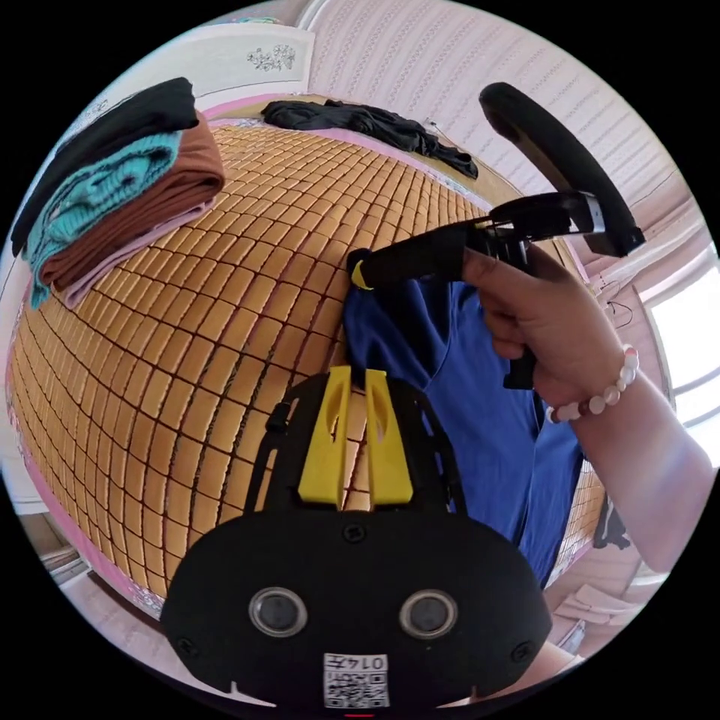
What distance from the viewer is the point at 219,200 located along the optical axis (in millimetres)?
227

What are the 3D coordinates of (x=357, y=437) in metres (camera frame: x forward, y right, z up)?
(0.200, -0.005, -0.070)

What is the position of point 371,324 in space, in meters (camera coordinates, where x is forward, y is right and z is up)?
(0.240, 0.011, 0.049)

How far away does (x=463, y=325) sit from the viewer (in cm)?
29.3

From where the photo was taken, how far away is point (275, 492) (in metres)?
0.058

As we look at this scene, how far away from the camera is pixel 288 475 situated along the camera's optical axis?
64 mm

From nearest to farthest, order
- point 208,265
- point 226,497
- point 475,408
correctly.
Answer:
point 226,497 → point 208,265 → point 475,408

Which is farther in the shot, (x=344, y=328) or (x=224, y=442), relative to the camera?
(x=344, y=328)

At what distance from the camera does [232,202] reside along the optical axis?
233 millimetres

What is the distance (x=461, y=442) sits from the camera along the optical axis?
0.241m

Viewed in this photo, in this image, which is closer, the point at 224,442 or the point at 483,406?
the point at 224,442

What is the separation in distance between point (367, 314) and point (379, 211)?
8.79 inches

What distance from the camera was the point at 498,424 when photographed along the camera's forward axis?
268 millimetres

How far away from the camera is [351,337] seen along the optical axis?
8.80 inches

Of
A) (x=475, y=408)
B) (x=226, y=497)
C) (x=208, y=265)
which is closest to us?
(x=226, y=497)

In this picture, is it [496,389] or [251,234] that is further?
[496,389]

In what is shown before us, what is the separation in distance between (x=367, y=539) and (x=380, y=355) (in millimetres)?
197

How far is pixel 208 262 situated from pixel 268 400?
0.622ft

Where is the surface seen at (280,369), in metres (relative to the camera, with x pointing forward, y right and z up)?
(0.198, -0.081, -0.003)

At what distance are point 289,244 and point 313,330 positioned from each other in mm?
130

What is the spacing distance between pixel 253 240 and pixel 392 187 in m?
0.336

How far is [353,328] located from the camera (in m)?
0.228

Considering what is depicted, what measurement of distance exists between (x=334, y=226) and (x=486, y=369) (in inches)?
12.20
